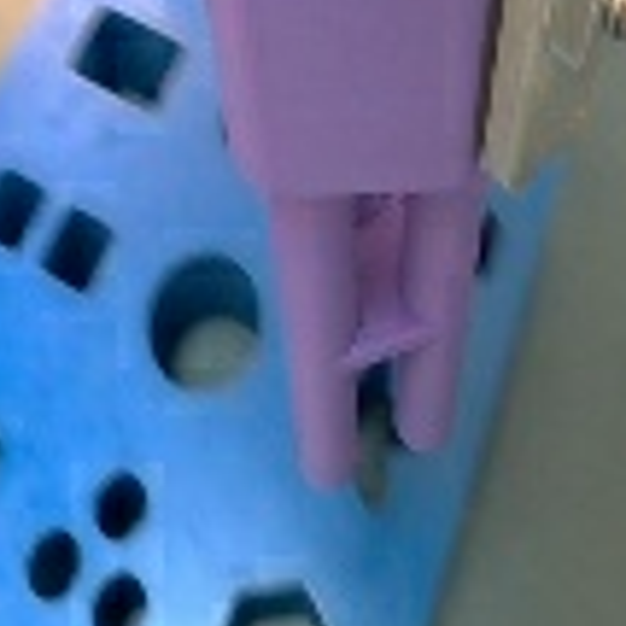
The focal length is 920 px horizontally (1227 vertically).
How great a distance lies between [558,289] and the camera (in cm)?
40.2

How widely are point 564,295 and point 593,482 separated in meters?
0.063

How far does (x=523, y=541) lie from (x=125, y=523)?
155 mm

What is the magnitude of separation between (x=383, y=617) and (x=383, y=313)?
0.484ft

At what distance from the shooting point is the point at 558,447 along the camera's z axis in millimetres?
381

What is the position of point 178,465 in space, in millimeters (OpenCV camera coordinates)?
(-47, 40, 331)

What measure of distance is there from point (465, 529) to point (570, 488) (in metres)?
0.045

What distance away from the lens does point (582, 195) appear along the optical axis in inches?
16.32

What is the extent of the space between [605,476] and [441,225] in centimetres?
24.3

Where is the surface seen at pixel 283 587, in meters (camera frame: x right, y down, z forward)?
(-0.010, 0.069, 0.320)

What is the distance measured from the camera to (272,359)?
1.112 feet

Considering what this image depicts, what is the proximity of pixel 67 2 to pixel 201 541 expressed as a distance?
7.37 inches

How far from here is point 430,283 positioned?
17.6cm

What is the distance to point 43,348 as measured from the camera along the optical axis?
34.5 cm

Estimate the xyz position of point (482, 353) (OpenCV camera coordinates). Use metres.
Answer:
(0.063, 0.011, 0.342)

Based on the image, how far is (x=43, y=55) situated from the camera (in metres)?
0.384

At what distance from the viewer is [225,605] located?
1.036 ft

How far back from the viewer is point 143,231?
35.9 centimetres
